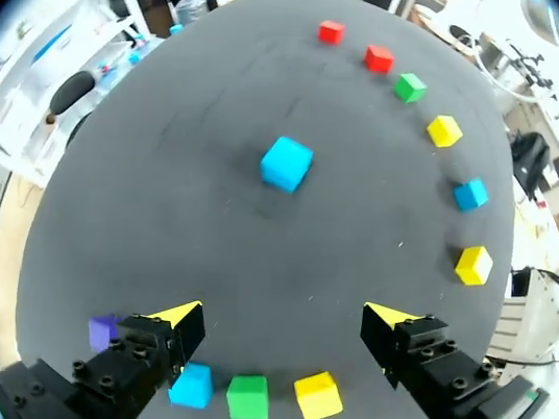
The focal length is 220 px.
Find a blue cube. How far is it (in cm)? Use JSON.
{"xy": [287, 161], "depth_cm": 16.9}
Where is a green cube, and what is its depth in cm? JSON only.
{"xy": [247, 390], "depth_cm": 13.4}
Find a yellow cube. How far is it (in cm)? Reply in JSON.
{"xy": [317, 393], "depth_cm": 13.0}
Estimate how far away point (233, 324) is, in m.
0.168
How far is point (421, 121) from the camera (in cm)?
22.5
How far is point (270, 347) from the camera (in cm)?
16.5
